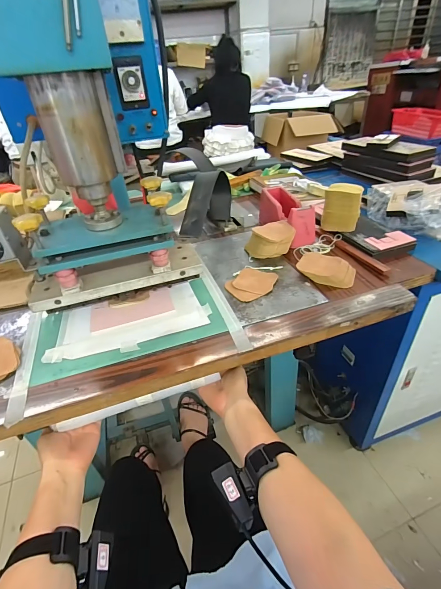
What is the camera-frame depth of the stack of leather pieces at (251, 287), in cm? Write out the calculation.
Edge pixels: (224, 285), (274, 284)
Physical size across the view ≈ 10.3 cm
Size in the image = √((274 - 224)² + (285 - 284)²) = 50 px
Focal length ≈ 310 px
Distance from the camera = focal length · physical size / size in the image = 310 · 10.3 / 50 = 63.9 cm
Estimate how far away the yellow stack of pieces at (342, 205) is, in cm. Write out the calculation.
Edge pixels: (345, 183), (338, 232)
Physical size across the view ≈ 12.4 cm
Size in the image = √((345 - 338)² + (232 - 183)²) = 49 px
Distance from the camera = focal length · physical size / size in the image = 310 · 12.4 / 49 = 78.4 cm
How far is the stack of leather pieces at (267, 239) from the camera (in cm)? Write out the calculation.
Edge pixels: (248, 239), (293, 239)
Physical size across the view ≈ 10.6 cm
Size in the image = 293 - 248 = 45 px
Distance from the camera = focal length · physical size / size in the image = 310 · 10.6 / 45 = 73.0 cm
